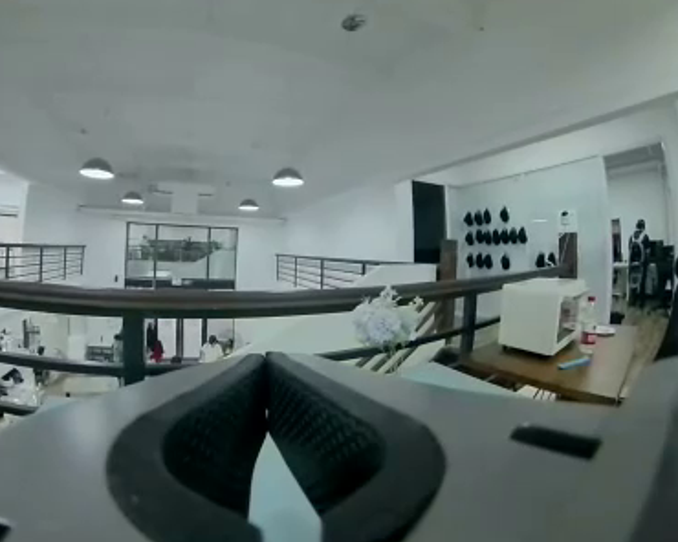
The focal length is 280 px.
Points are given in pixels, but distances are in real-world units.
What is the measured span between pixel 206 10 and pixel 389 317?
117.08 inches

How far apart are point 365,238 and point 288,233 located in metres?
2.805

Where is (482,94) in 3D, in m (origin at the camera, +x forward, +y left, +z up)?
(2.450, -1.570, 1.670)

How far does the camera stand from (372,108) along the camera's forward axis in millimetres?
3586

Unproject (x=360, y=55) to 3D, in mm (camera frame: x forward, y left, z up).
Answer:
(2659, -391, 2424)

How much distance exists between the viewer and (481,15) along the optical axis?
2.076 metres

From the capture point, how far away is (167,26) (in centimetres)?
167.3

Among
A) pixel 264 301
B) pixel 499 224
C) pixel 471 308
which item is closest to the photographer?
pixel 264 301

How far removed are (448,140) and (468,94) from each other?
533 millimetres

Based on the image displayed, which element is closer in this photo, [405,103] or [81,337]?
[405,103]

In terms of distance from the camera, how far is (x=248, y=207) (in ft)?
19.546

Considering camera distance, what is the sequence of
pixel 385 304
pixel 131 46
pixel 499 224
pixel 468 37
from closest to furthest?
pixel 385 304 < pixel 131 46 < pixel 468 37 < pixel 499 224

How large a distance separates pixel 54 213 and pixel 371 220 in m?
6.416

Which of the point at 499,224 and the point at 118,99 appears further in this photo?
the point at 499,224

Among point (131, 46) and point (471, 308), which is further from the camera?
point (131, 46)

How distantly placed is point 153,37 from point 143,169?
3608 millimetres

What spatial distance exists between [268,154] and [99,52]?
3.457 meters

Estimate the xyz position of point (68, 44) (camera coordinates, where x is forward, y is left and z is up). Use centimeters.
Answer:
(134.1, 272.8, 233.4)

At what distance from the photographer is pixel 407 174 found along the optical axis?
347.4 centimetres

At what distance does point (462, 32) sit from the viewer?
7.660 feet

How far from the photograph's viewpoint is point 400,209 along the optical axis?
4352 millimetres

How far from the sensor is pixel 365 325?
0.579 m

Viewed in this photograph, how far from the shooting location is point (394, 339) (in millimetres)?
563
